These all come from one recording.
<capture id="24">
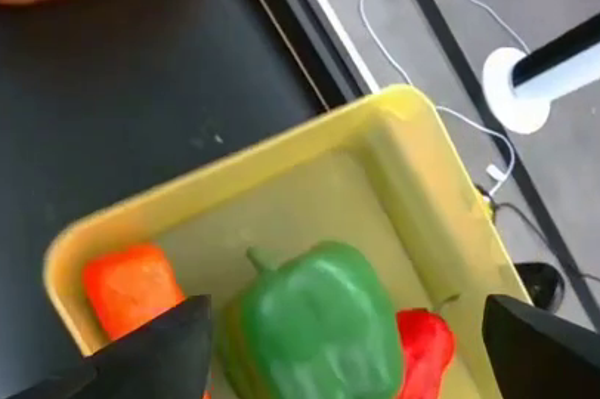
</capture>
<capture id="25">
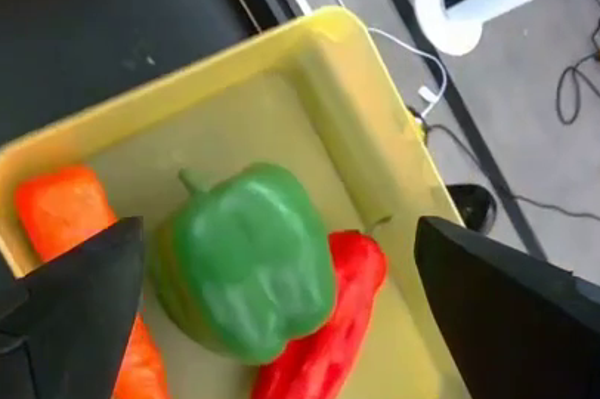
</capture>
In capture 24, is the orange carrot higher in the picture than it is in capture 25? no
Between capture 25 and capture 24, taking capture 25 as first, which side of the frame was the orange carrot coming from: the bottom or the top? the top
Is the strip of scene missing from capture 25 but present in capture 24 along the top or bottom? top
